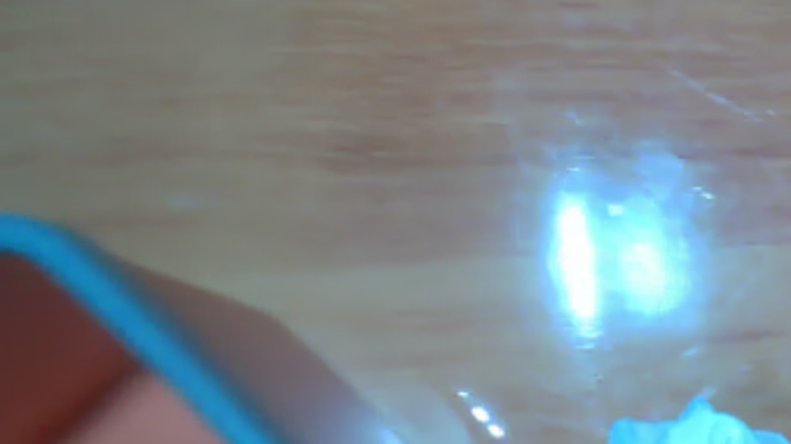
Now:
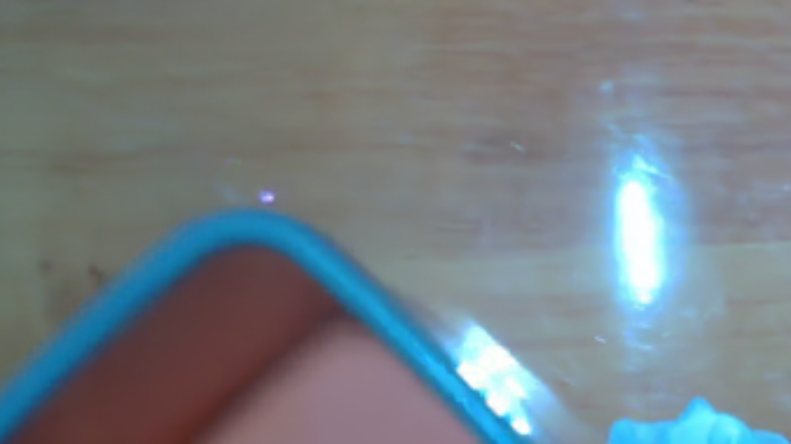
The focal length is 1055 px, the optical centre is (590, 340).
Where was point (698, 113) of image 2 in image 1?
[569, 118]
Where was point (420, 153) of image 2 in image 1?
[277, 161]
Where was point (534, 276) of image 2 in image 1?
[398, 291]
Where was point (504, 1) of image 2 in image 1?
[366, 2]
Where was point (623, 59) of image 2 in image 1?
[491, 62]
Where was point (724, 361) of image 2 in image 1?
[597, 379]
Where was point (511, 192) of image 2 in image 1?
[373, 202]
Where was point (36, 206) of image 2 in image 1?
out of view
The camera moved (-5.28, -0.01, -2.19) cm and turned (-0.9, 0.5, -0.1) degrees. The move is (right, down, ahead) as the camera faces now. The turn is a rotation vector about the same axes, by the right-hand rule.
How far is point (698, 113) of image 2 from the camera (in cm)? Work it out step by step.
In image 1: (569, 118)
Lens distortion: small
Corrected for the turn = (569, 118) rotated by (0.9, -0.5, 0.1) degrees = (560, 101)
Disparity in x = 560 - 698 = -138 px
Pixels from centre = 560 - 590 = -30 px
Depth = (focal length * move right - pixels from centre * move ahead) / disparity = (1055 * (-5.28) - (-30) * (-2.19)) / (-138) = (-5570.4 - 65.7) / (-138) = -5636.1 / (-138) = 40.8 cm
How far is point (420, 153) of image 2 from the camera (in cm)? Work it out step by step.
In image 1: (277, 161)
Lens distortion: small
Corrected for the turn = (277, 161) rotated by (0.9, -0.5, 0.1) degrees = (266, 143)
Disparity in x = 266 - 420 = -154 px
Pixels from centre = 266 - 590 = -324 px
Depth = (focal length * move right - pixels from centre * move ahead) / disparity = (1055 * (-5.28) - (-324) * (-2.19)) / (-154) = (-5570.4 - 709.56) / (-154) = -6279.96 / (-154) = 40.8 cm
